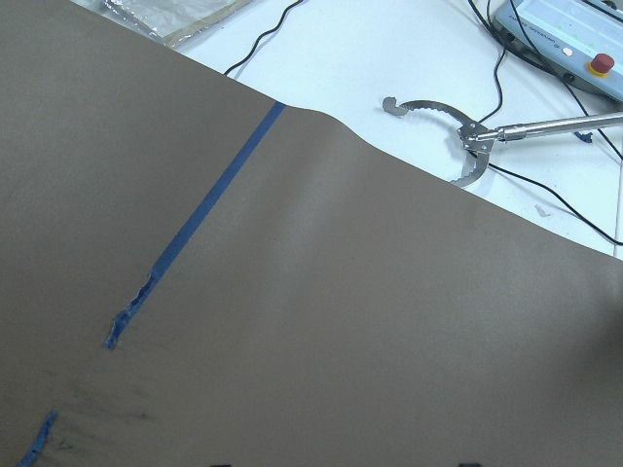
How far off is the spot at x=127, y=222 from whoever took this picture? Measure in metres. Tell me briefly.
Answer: Measured from the camera, the spot at x=127, y=222 is 0.335m away.
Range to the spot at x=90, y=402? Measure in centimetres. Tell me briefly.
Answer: From the viewpoint of this photo, the spot at x=90, y=402 is 27.3cm away.
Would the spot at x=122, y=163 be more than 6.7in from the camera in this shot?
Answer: yes
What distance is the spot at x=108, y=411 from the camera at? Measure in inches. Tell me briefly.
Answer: The camera is separated from the spot at x=108, y=411 by 10.7in.
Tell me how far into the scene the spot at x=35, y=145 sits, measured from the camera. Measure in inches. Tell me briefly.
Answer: From the lens, the spot at x=35, y=145 is about 13.9in away.
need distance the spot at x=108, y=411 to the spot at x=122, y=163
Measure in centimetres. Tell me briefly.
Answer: The actual distance between the spot at x=108, y=411 and the spot at x=122, y=163 is close to 18.7cm.
